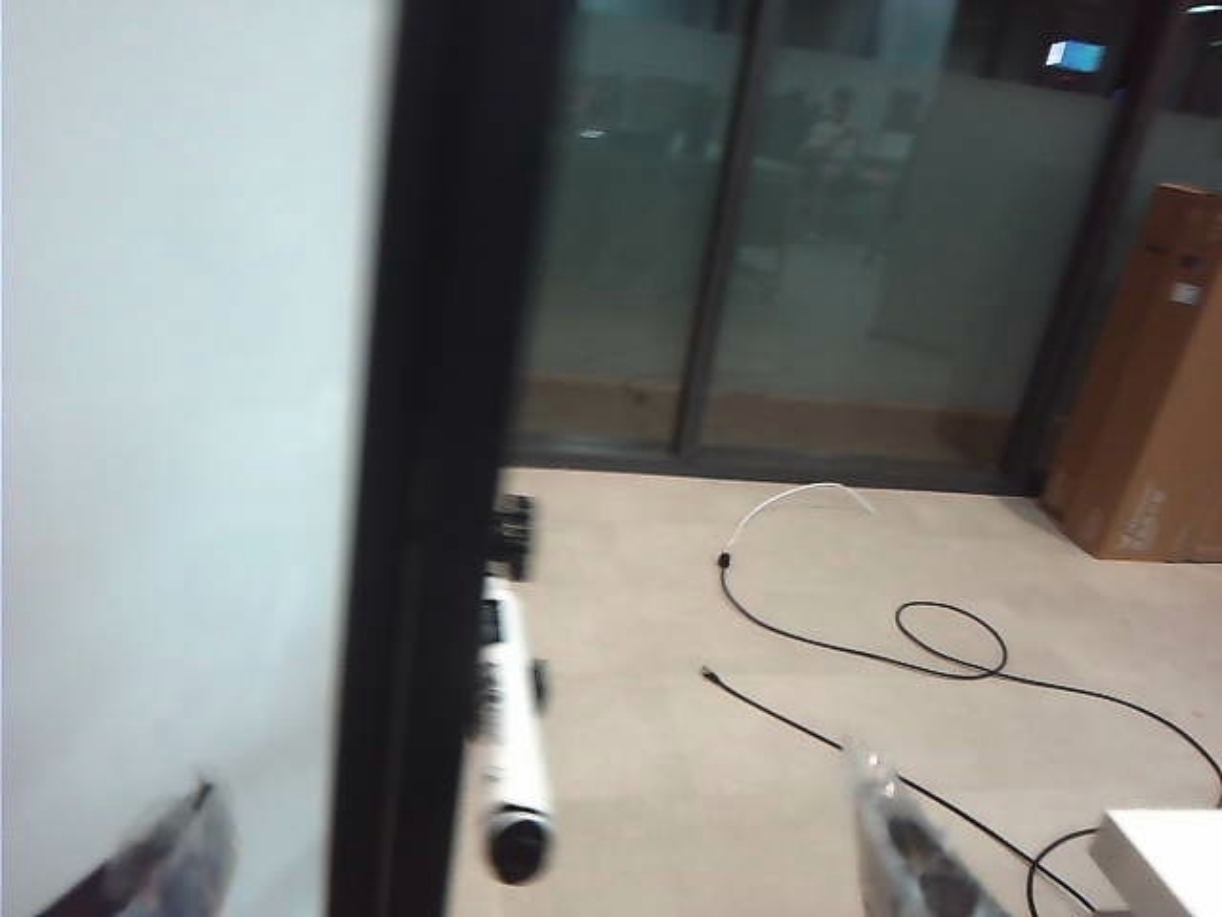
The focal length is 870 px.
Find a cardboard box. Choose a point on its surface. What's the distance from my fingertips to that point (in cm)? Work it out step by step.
Where the fingertips would meet: at (540, 793), depth: about 9.6 cm
Cardboard box: at (1146, 383), depth: about 243.5 cm
Forward = object depth - fingertip depth = 243.5 - 9.6 = 233.9 cm
Right of the fingertips: about 147.3 cm
Down from the fingertips: about -24.0 cm
Distance = sqrt(forward^2 + right^2 + down^2) = sqrt(233.9^2 + 147.3^2 + (-24.0)^2) = 277.5 cm
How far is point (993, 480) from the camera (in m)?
2.824
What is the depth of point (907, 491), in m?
2.807
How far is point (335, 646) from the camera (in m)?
0.231
